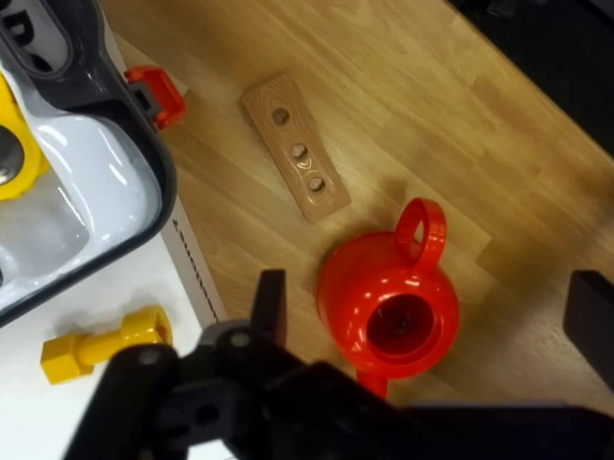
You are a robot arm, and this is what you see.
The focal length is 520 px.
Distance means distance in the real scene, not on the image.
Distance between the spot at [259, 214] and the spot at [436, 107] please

roughly 16.7 centimeters

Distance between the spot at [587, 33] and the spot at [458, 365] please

roughly 94.7 centimeters

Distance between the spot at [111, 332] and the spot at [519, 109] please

roughly 34.7 centimeters

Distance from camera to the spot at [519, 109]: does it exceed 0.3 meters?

yes

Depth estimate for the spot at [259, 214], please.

roughly 42.3 centimeters

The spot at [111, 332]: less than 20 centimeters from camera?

no

